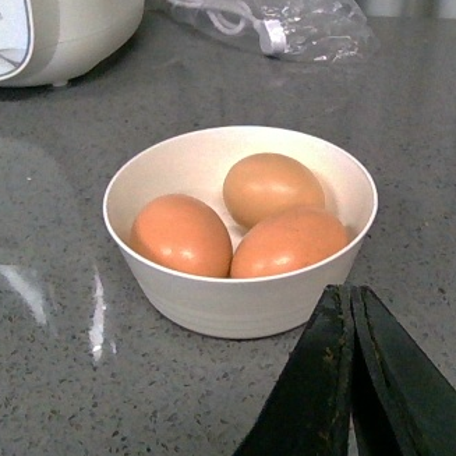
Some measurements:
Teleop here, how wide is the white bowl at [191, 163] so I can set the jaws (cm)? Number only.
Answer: 10.8
